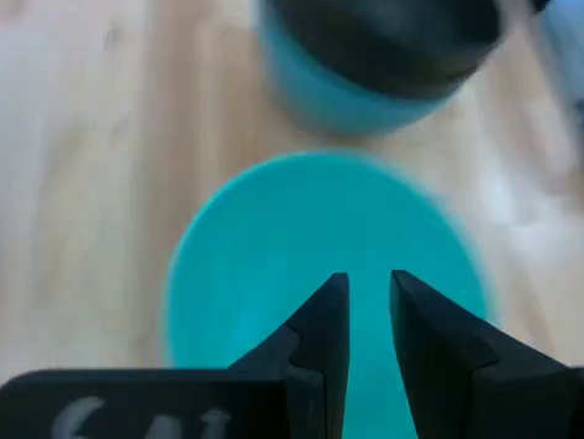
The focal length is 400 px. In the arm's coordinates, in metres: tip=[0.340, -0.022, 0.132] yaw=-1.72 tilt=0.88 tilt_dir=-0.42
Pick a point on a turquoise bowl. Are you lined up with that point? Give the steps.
Turquoise bowl: at (303, 241)
Where the gripper would land, going straight down: (274, 364)
Offset right in the picture ~ 0.008 m
Offset up in the picture ~ 0.063 m
Picture right, in the arm's axes = (cos(yaw), sin(yaw)) = (cos(-1.72), sin(-1.72)) = (-0.149, -0.989)
Picture up, in the arm's axes = (-sin(yaw), cos(yaw)) = (0.989, -0.149)
Move = offset right * picture right + offset up * picture up = 0.008 * (-0.149, -0.989) + 0.063 * (0.989, -0.149) = (0.061, -0.017) m
Target = tip + move = (0.340, -0.022) + (0.061, -0.017) = (0.401, -0.039) m
Length of the move = sqrt(0.061**2 + (-0.017)**2) = 0.063 m
Lined up (within 0.02 m)? 0.063 >= 0.02, so no
